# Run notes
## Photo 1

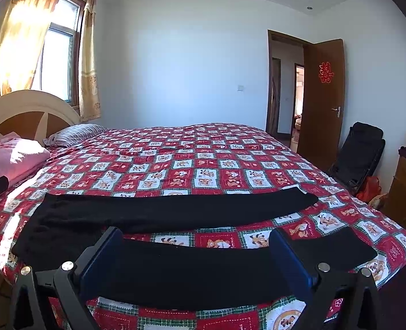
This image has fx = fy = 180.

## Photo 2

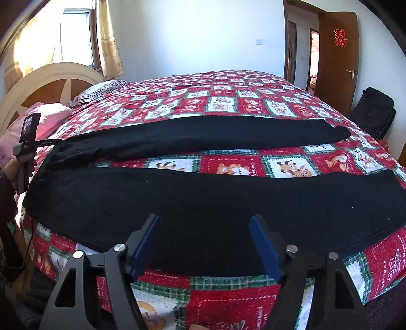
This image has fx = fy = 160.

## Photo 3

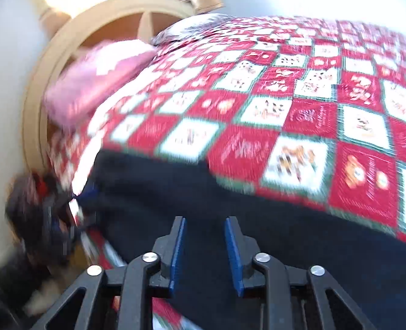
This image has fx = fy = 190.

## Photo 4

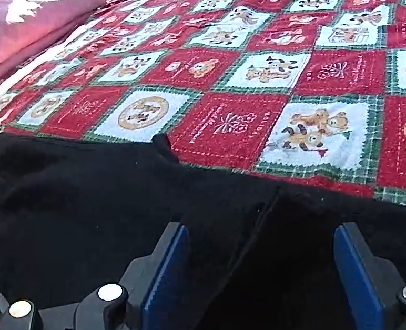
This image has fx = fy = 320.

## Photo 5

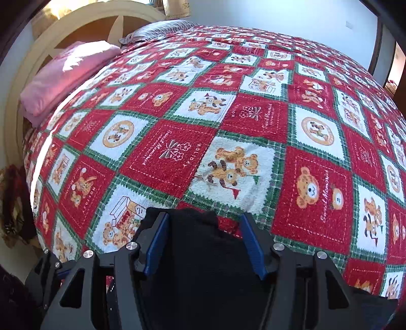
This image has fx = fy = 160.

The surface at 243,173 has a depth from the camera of 0.15 metres.
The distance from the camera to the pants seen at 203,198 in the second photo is 0.18 metres.
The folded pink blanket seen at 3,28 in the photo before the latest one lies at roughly 0.63 metres from the camera.
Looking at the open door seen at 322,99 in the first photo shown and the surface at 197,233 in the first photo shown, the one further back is the open door seen at 322,99 in the first photo shown.
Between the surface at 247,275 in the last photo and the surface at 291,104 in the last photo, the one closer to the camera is the surface at 247,275 in the last photo.
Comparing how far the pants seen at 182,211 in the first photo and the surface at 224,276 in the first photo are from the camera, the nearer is the surface at 224,276 in the first photo.
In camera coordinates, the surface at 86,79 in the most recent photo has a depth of 0.46 metres.
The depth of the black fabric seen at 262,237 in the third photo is 0.15 metres.
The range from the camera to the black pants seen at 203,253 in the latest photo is 0.11 metres.
